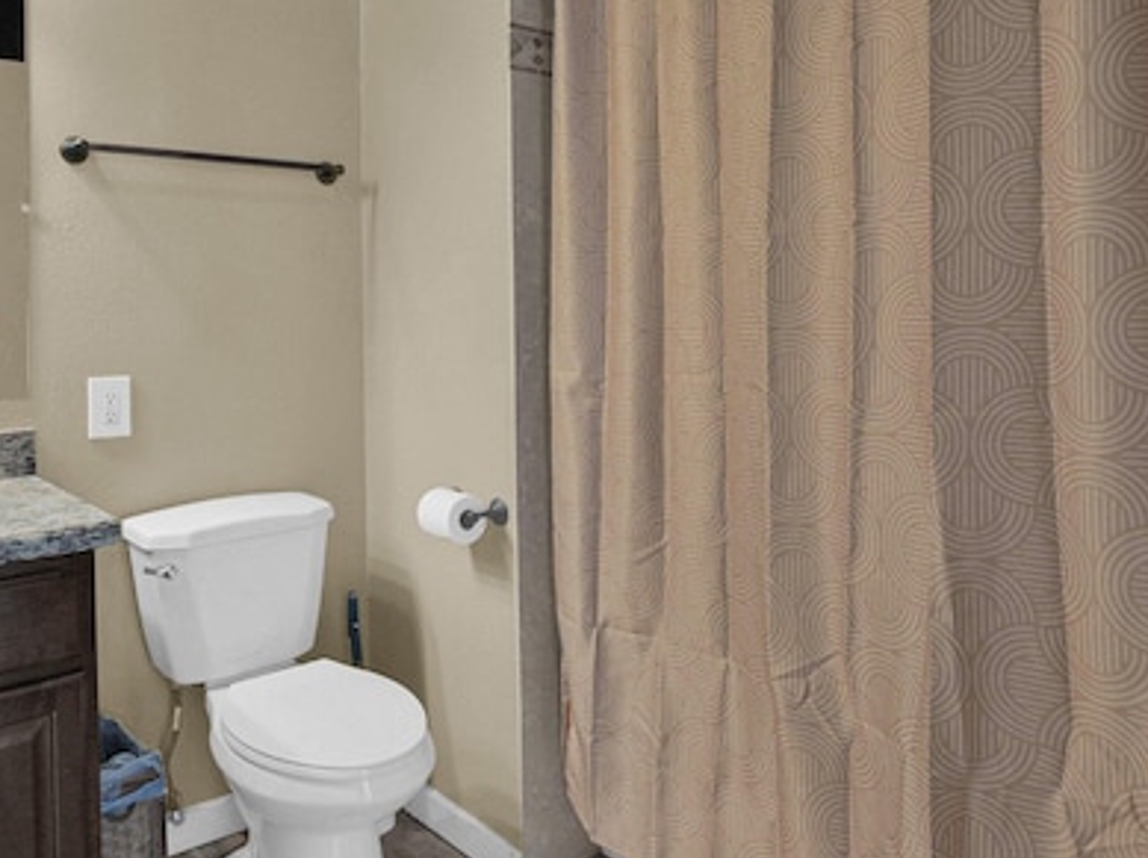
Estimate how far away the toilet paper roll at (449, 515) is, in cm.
196.1
